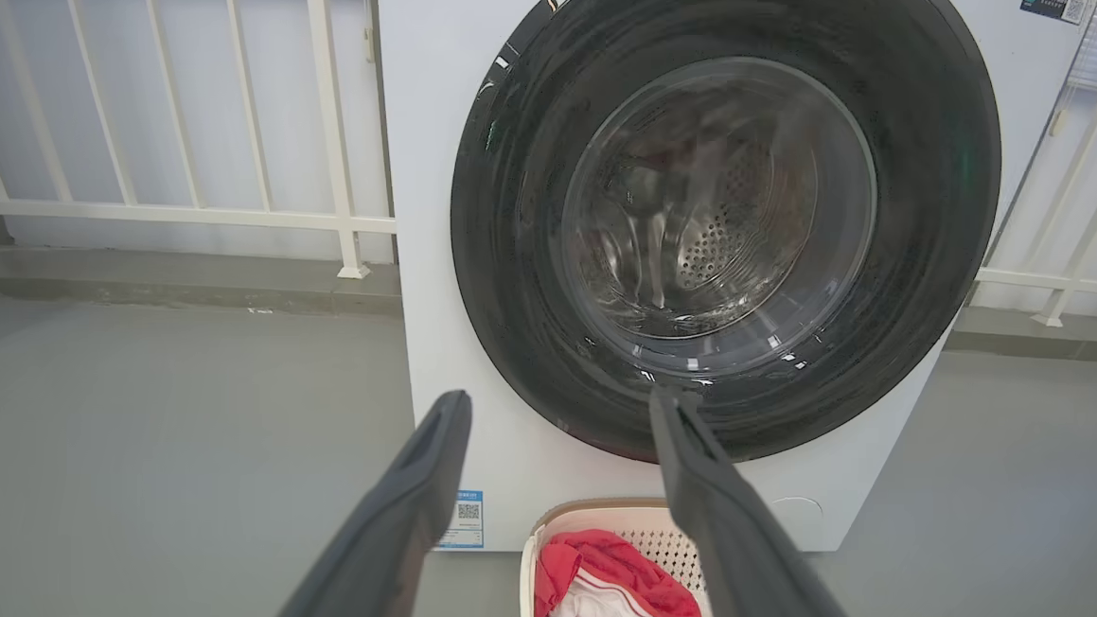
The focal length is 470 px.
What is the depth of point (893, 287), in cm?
42.6
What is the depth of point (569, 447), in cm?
52.7
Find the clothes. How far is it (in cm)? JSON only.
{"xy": [623, 615], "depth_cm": 43.5}
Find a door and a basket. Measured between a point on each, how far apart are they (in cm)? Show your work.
Door: at (509, 303), depth: about 41.4 cm
Basket: at (543, 532), depth: about 50.4 cm
Offset in the image plane: about 24.5 cm
Depth offset = 50.4 - 41.4 = 9.0 cm
Straight-line distance = sqrt(offset in the image plane^2 + depth offset^2) = sqrt(24.5^2 + 9.0^2) = 26.1 cm
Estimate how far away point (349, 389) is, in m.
0.903
